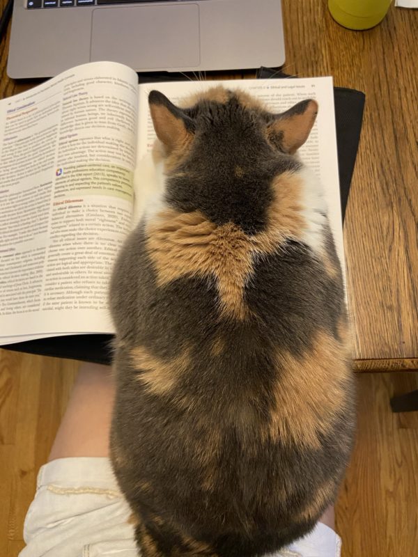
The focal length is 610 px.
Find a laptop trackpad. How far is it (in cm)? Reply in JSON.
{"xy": [147, 36], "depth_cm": 74.7}
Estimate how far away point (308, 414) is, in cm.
55.7
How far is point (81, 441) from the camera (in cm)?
71.5
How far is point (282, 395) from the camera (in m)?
0.548
